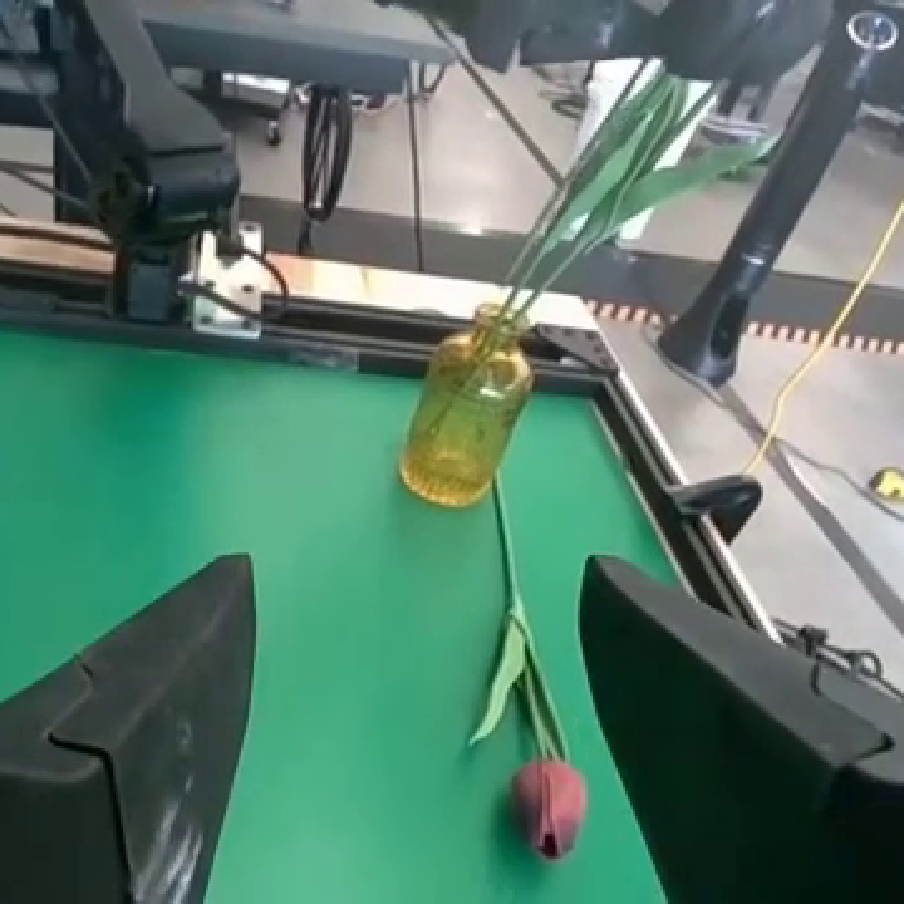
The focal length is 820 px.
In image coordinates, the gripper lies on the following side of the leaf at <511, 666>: left.
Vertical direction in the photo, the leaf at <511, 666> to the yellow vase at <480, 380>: up.
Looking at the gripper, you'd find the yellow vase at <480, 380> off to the right in this shot.
